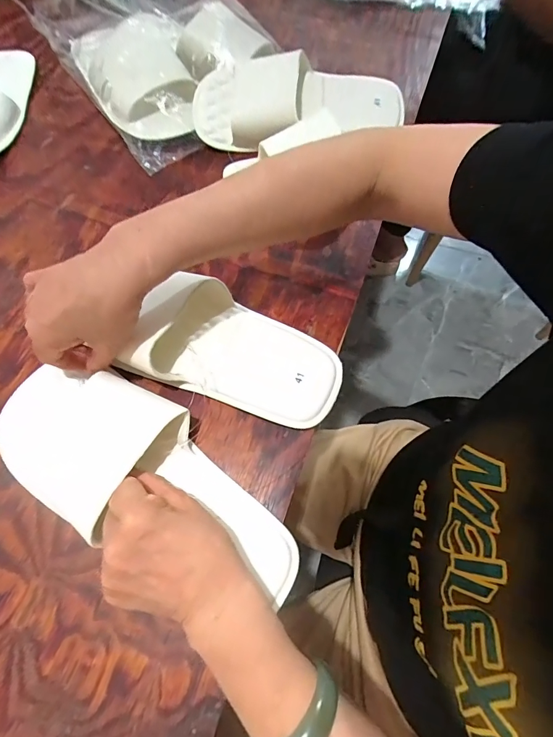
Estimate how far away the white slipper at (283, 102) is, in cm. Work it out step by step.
Edges: (193, 122), (399, 87)
Physical size across the line of sight ≈ 24.4 cm
Size in the image = √((399 − 193)² + (122 − 87)²) = 209 px
Focal length ≈ 380 px
Distance = focal length × physical size ÷ size in the image = 380 × 24.4 ÷ 209 = 44.4 cm
